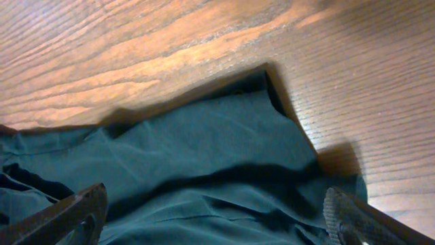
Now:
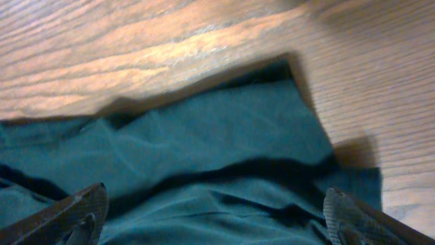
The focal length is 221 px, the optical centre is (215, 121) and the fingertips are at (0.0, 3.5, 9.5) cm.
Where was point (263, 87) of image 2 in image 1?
[240, 97]
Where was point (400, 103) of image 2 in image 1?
[380, 110]
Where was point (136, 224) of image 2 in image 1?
[137, 226]
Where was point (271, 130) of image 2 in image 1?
[254, 137]
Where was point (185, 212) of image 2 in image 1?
[180, 215]
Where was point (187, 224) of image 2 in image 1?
[184, 226]
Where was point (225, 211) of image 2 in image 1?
[216, 215]
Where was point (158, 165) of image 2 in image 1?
[153, 171]
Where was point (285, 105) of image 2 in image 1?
[263, 115]
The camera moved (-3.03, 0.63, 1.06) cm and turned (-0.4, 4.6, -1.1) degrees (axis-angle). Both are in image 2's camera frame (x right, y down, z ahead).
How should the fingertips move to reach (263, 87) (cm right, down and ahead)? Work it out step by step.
In image 1: (240, 97)
Lens distortion: small
Corrected for the turn = (240, 97) rotated by (0.4, -4.6, 1.1) degrees = (223, 96)
Shift in x = 223 - 263 = -40 px
Pixels from centre = 223 - 215 = 8 px
Depth = (focal length * move right - pixels from centre * move ahead) / shift = (221 * (-3.03) - 8 * 1.06) / (-40) = (-669.63 - 8.48) / (-40) = -678.11 / (-40) = 17.0 cm
Right of the camera = (x - centre x) * depth / focal length = (263 - 215) * 17.0 / 221 = 3.7 cm
Down from the camera = (y - centre y) * depth / focal length = (87 - 121) * 17.0 / 221 = -2.6 cm
Offset = (right, down, depth) - fingertips = (3.7, -2.6, 17.0) - (0.0, 3.5, 9.5) = (3.7, -6.1, 7.5) cm
Would closing now pinch that exact spot? no
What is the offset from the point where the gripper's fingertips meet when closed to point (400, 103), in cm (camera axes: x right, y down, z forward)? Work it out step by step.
In image 1: (380, 110)
Lens distortion: small
Corrected for the turn = (380, 110) rotated by (0.4, -4.6, 1.1) degrees = (354, 112)
Shift in x = 354 - 400 = -46 px
Pixels from centre = 354 - 215 = 139 px
Depth = (focal length * move right - pixels from centre * move ahead) / shift = (221 * (-3.03) - 139 * 1.06) / (-46) = (-669.63 - 147.34) / (-46) = -816.97 / (-46) = 17.8 cm
Right of the camera ~ 15.1 cm
Down from the camera ~ -1.4 cm
Offset = (right, down, depth) - fingertips = (15.1, -1.4, 17.8) - (0.0, 3.5, 9.5) = (15.1, -4.9, 8.3) cm
Would closing now pinch that exact spot? no
